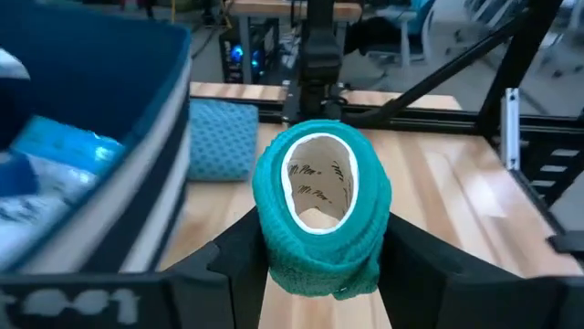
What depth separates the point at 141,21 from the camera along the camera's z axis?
29.7 cm

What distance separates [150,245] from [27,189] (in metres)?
0.16

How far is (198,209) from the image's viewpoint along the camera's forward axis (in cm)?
44.7

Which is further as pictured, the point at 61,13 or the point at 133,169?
the point at 61,13

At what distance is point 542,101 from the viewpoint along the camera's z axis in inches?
107.35

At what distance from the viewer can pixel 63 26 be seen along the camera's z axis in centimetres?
30.3

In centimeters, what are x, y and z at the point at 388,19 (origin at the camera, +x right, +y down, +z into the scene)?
(71.2, -111.6, 221.8)

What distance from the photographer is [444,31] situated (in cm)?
435.7

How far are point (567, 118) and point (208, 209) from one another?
777mm

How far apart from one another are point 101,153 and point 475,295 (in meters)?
0.41

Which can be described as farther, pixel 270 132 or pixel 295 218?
pixel 270 132

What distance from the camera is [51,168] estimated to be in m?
0.34

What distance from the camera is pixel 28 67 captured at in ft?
1.08

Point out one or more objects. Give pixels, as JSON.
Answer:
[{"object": "teal tape roll", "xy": [323, 206]}]

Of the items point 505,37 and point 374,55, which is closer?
point 505,37

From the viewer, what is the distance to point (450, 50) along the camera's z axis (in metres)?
3.70

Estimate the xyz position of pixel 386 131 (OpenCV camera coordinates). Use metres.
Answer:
(0.198, -0.078, 0.634)

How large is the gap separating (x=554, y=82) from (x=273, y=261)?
162.80 inches
